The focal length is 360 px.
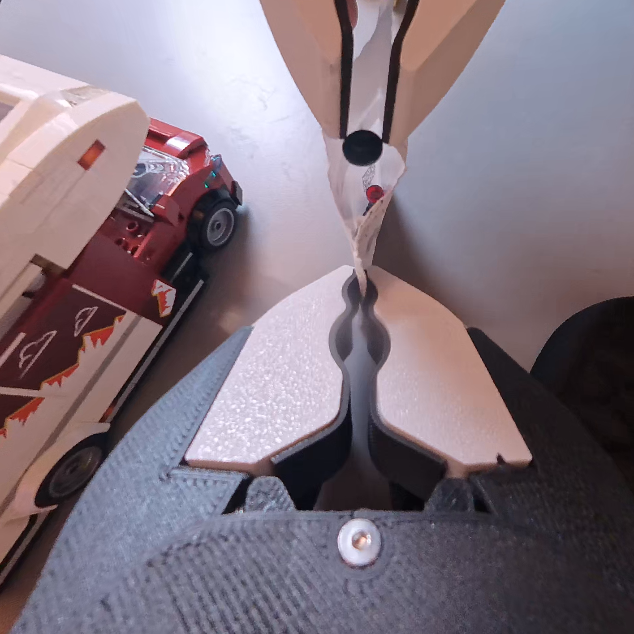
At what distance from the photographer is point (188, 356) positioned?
16.3 centimetres

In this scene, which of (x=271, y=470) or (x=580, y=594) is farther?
(x=271, y=470)

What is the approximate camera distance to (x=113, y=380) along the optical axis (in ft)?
0.472

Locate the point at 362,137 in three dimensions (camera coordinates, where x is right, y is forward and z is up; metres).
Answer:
(0.013, 0.093, 0.048)

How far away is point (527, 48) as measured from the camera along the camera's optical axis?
0.607 ft

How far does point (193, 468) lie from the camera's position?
0.069 m

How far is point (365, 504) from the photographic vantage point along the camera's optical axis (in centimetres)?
13.5

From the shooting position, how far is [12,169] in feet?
0.298

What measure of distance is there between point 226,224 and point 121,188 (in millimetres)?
61

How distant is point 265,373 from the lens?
0.085 metres

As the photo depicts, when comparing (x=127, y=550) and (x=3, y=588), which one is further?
(x=3, y=588)

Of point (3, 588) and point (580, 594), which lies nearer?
point (580, 594)

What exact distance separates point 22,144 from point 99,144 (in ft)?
0.050

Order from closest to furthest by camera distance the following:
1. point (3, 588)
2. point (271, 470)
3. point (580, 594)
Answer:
point (580, 594)
point (271, 470)
point (3, 588)

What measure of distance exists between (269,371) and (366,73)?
99 mm

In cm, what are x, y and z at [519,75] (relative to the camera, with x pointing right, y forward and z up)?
(11.4, 18.0, 13.6)

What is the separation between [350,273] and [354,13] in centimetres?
11.4

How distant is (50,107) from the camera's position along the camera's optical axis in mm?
98

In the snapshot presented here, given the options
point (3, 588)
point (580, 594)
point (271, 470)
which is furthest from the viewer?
point (3, 588)

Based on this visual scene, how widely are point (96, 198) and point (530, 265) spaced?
162 mm

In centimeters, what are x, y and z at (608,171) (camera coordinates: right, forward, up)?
(14.3, 15.6, 7.1)

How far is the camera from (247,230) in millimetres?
177
